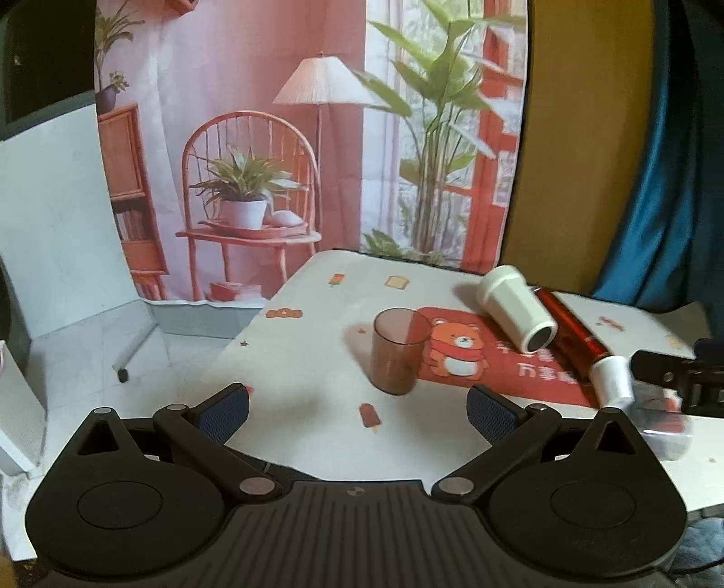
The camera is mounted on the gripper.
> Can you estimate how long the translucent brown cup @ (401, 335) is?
107 mm
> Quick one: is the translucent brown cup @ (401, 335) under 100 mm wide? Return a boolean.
true
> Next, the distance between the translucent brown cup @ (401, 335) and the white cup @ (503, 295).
213 mm
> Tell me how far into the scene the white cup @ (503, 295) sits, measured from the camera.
499 mm
